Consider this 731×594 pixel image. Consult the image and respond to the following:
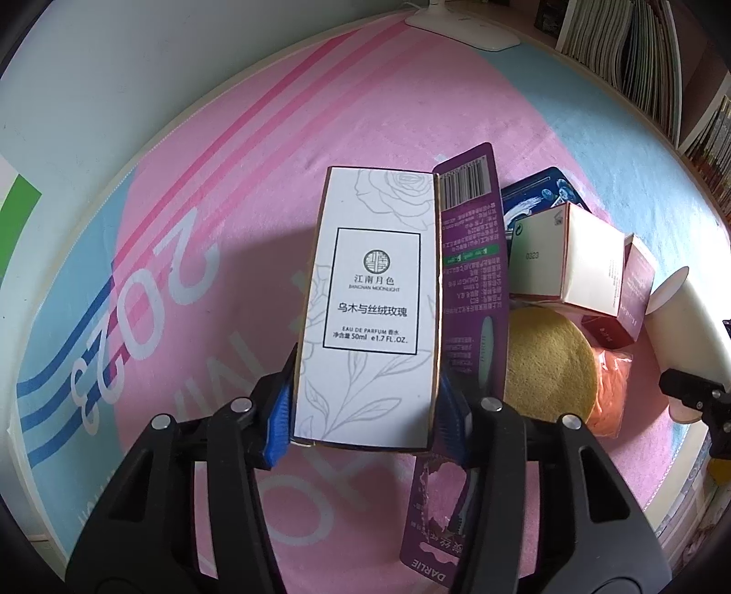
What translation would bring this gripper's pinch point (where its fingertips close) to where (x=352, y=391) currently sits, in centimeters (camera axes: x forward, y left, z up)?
(-4.7, 0.4, 0.2)

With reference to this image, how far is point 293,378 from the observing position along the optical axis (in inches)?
3.58

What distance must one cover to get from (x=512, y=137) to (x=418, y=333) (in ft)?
0.599

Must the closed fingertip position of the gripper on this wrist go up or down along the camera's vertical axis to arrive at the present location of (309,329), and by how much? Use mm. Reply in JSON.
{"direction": "up", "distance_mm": 20}

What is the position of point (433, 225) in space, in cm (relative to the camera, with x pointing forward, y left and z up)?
(10.0, -2.4, 2.2)

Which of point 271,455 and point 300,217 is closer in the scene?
point 271,455

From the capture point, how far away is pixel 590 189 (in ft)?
0.512

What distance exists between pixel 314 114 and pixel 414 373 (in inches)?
8.20

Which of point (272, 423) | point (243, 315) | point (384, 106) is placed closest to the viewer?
point (272, 423)

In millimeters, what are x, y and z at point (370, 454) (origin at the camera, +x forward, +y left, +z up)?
(118, -2, -81)

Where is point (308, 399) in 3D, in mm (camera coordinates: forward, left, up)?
(83, 19, -36)

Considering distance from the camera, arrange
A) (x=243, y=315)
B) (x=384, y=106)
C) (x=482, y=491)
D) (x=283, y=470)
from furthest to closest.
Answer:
(x=384, y=106), (x=243, y=315), (x=283, y=470), (x=482, y=491)

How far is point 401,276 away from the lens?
9.5 cm

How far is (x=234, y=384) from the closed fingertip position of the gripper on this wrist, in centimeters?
7.3

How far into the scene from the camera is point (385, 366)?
86 millimetres

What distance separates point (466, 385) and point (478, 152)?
10.9 centimetres

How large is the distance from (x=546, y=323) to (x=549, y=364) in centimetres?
1.9

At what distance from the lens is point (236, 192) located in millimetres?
174

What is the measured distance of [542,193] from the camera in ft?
0.437

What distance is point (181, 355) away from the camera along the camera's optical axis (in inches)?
5.50

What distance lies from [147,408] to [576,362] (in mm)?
246

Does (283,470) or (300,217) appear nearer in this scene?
(283,470)

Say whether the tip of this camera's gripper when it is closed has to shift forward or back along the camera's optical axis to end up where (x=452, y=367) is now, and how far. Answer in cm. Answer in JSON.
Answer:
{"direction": "back", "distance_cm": 2.0}

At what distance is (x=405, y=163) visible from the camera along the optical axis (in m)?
0.170

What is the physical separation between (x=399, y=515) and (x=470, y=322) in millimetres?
103

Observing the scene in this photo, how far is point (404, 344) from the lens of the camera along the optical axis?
0.087 m

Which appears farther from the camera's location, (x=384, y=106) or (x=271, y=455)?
(x=384, y=106)
